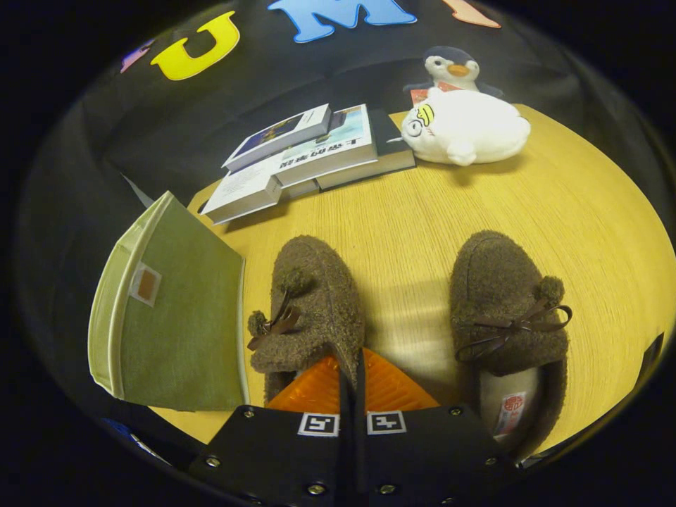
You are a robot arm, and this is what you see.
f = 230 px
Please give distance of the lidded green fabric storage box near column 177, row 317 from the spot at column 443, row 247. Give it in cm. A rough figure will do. 29 cm.
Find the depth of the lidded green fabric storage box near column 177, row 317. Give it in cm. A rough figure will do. 18 cm.
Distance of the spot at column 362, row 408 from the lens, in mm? 73 mm.
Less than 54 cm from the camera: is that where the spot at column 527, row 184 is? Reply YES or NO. YES.
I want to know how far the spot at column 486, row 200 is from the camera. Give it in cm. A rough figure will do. 24 cm.
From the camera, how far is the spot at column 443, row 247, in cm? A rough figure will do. 23 cm.
